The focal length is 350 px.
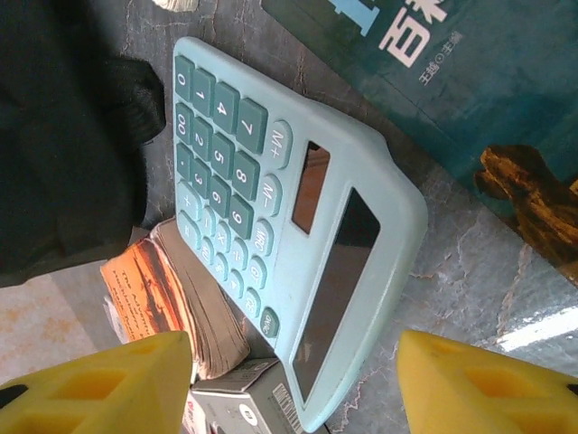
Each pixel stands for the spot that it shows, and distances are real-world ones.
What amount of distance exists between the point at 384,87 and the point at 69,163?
0.601ft

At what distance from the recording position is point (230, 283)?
0.612ft

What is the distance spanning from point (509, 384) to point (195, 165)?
15.0 cm

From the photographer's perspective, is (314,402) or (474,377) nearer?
(474,377)

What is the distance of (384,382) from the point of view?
0.548 feet

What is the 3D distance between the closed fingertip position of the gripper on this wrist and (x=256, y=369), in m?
0.144

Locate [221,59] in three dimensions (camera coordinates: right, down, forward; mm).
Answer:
(-28, -61, 138)

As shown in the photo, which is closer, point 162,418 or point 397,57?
point 162,418

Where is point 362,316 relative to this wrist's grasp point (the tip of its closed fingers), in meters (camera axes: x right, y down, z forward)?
(0.021, -0.004, 0.014)

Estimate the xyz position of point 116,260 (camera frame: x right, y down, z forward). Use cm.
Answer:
(-15.6, 4.1, 30.9)

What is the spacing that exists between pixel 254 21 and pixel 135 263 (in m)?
0.210

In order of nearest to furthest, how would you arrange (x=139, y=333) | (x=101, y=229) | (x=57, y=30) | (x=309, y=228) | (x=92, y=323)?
1. (x=309, y=228)
2. (x=57, y=30)
3. (x=101, y=229)
4. (x=139, y=333)
5. (x=92, y=323)

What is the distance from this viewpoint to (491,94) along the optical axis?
89mm

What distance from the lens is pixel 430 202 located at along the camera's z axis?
0.119m

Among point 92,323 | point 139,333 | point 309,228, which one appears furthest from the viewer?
point 92,323

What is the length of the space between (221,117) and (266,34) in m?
0.037

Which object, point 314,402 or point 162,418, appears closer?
point 162,418

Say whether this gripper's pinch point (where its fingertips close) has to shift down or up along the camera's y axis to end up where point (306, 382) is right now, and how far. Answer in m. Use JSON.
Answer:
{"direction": "down", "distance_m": 0.034}

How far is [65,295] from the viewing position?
0.666 meters

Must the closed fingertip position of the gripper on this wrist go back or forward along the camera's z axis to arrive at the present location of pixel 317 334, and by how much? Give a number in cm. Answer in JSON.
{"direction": "forward", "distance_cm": 3.9}

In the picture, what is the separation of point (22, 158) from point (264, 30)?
151mm

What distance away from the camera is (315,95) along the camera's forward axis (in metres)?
0.134

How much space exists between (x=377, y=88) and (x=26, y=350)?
32.04 inches

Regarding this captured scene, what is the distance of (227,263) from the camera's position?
184mm

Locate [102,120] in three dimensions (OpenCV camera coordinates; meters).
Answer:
(-0.112, -0.055, 0.206)

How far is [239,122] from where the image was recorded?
5.40 inches

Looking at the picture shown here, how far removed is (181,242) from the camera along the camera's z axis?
23.1 centimetres
